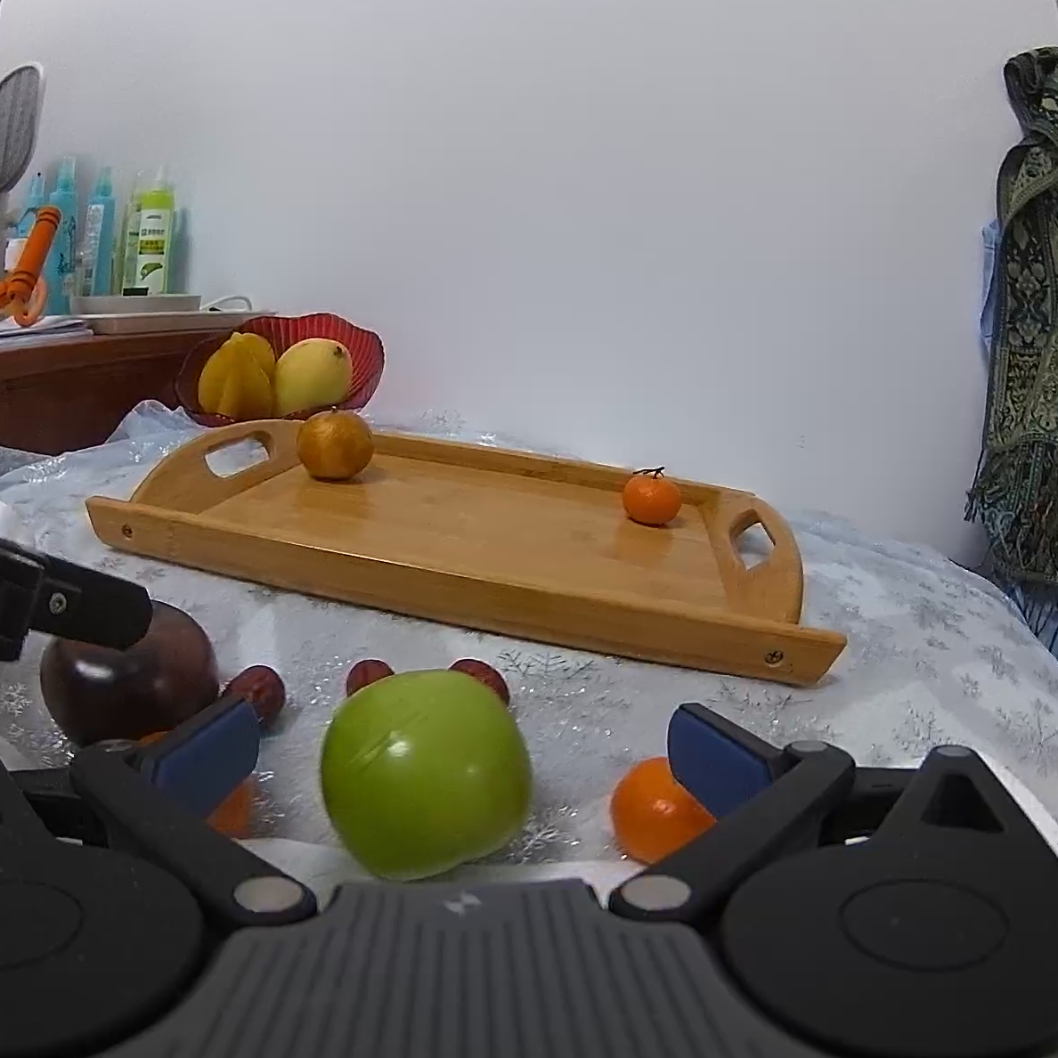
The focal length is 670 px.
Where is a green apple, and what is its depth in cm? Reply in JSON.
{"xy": [426, 769], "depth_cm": 15.0}
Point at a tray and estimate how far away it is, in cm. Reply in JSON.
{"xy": [451, 533], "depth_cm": 37.6}
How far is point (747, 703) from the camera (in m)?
0.248
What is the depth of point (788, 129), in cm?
58.1
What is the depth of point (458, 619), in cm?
28.6
